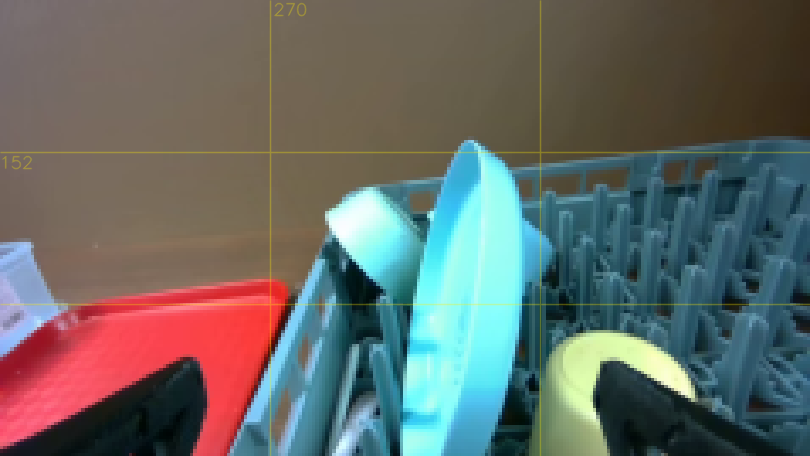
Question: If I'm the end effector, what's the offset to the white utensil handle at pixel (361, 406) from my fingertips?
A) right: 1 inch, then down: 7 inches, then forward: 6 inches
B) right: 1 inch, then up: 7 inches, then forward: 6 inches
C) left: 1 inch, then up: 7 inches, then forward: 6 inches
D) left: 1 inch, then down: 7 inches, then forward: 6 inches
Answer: D) left: 1 inch, then down: 7 inches, then forward: 6 inches

